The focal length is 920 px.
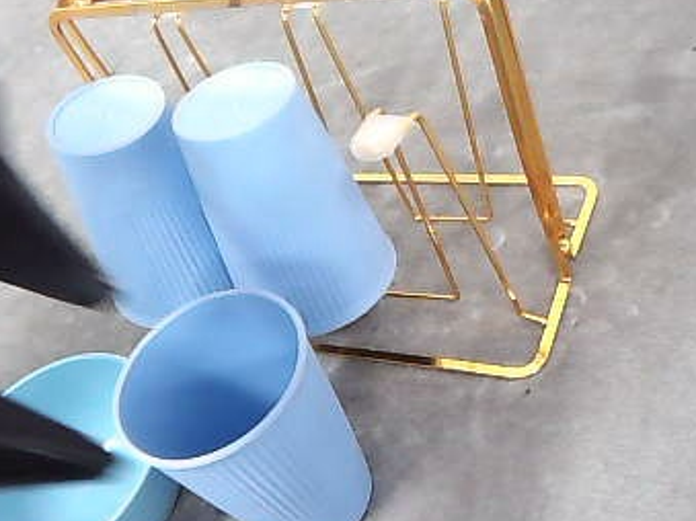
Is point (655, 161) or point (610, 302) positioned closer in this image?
point (610, 302)

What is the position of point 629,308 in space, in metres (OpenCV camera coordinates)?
(0.133, 0.023, 0.432)

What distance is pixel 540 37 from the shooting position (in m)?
0.590

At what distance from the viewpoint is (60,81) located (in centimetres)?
79.1

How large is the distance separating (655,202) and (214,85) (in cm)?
22.6

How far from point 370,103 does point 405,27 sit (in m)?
0.075

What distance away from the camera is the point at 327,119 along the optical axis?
2.025 ft

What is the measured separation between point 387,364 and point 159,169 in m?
0.146

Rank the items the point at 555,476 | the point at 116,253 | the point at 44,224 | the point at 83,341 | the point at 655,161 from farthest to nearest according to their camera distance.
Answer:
1. the point at 83,341
2. the point at 655,161
3. the point at 116,253
4. the point at 555,476
5. the point at 44,224

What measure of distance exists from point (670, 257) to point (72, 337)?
0.353 meters

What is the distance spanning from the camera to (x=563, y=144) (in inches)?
20.55

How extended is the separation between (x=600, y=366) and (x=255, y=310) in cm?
16.1

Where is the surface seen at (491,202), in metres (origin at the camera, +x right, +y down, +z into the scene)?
(0.080, -0.032, 0.515)

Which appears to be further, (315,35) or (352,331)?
(315,35)

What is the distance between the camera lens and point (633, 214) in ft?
1.538

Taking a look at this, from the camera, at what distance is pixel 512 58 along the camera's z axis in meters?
0.380

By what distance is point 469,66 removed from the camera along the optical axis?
598mm

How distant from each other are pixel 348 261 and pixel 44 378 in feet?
0.557

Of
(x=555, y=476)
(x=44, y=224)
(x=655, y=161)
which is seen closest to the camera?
(x=44, y=224)

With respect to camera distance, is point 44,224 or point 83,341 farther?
point 83,341

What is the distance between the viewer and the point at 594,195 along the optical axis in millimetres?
484

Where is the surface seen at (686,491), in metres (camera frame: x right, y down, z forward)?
(0.137, 0.093, 0.363)

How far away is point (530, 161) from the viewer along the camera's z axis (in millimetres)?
404
